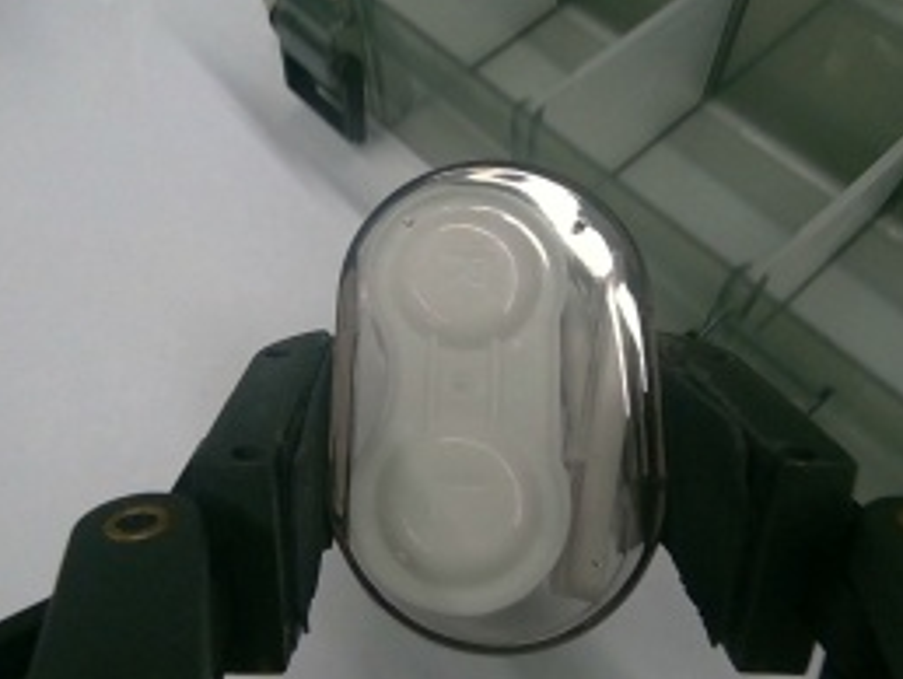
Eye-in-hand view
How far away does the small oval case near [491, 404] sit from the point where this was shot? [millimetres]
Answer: About 81 mm.
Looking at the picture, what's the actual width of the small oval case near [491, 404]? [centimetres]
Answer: About 3.7 cm.
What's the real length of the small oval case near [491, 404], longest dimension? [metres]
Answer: About 0.056 m.
